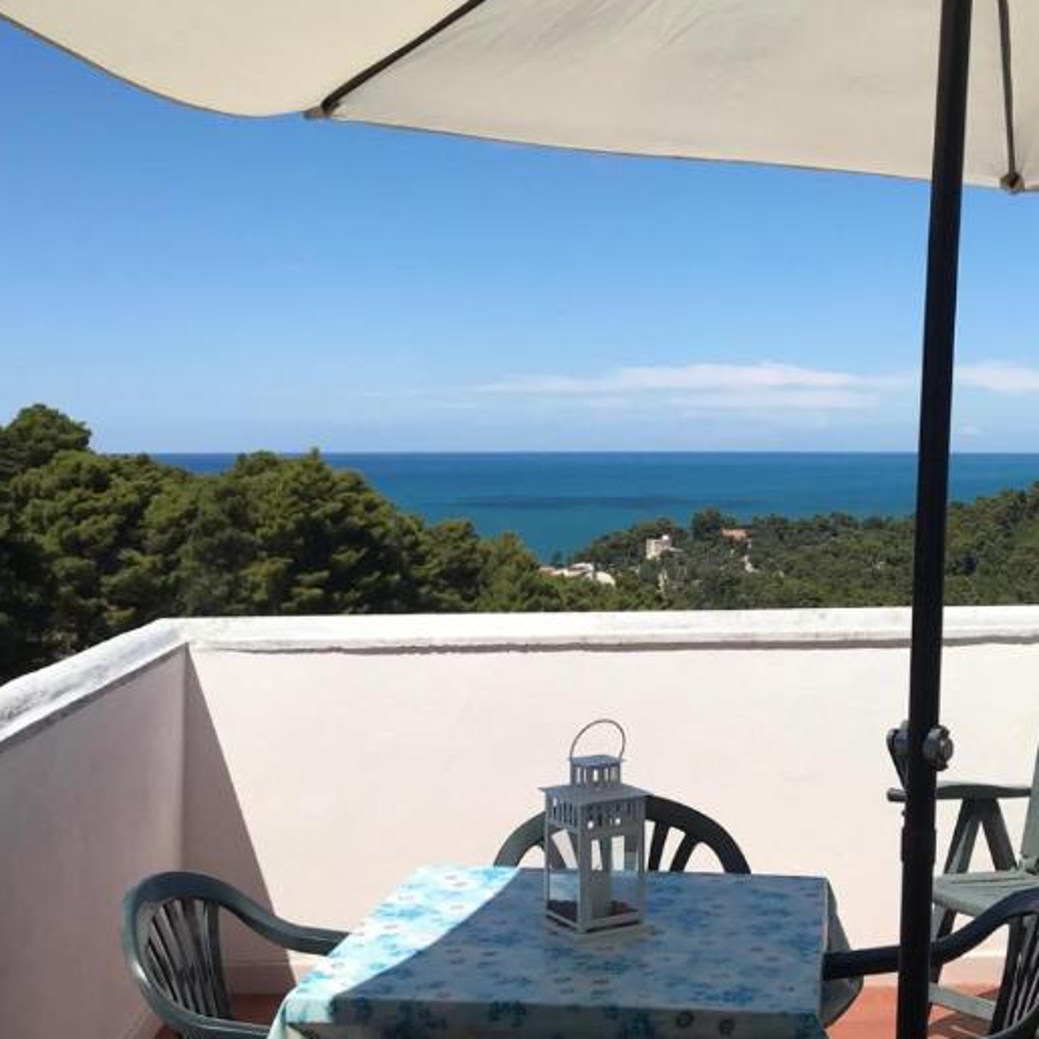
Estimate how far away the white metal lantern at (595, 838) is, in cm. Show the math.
Opposite edges: (595, 720), (595, 932)
Actual span ≈ 33.9 cm
Apparent span = 932 − 720 = 212 px
Focal length ≈ 1500 px
Depth = focal length × actual span / apparent span = 1500 × 33.9 / 212 = 239.9 cm
